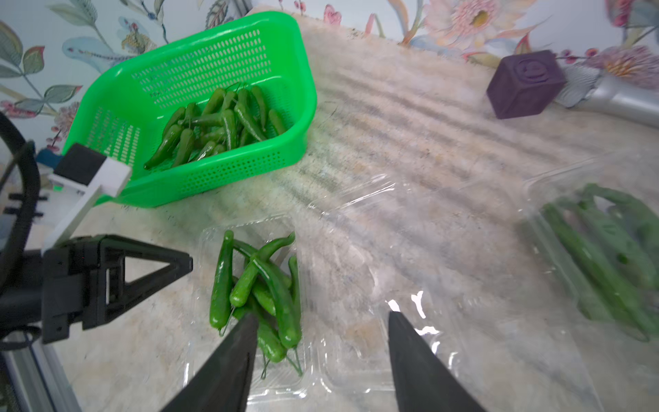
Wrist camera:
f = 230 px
fingertip aim correction toward the dark purple cube at column 524, row 83:
26 cm to the right, 8 cm up
fingertip plane to the dark purple cube at column 524, row 83:
27 cm
